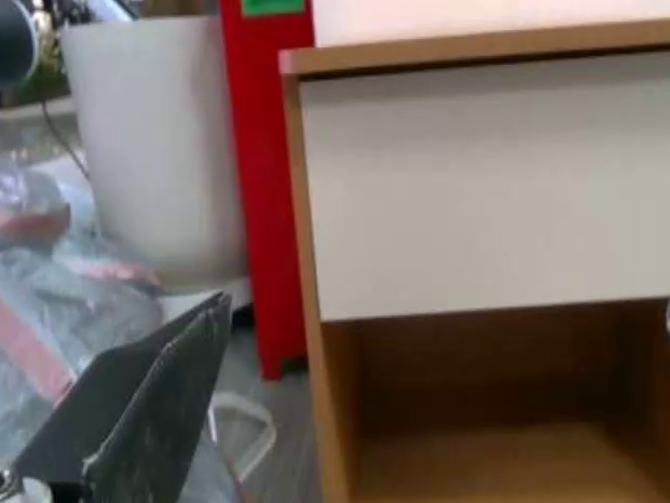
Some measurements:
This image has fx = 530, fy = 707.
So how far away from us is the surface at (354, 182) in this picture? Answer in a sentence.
The surface at (354, 182) sits about 416 mm away.
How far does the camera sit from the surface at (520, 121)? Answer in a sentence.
It's about 390 mm away.
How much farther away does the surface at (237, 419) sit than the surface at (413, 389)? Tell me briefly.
121 mm more distance.
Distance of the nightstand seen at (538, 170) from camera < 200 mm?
No.
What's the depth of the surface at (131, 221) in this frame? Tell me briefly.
Around 1071 mm.
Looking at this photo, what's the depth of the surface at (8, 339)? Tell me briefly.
Somewhere near 566 mm.
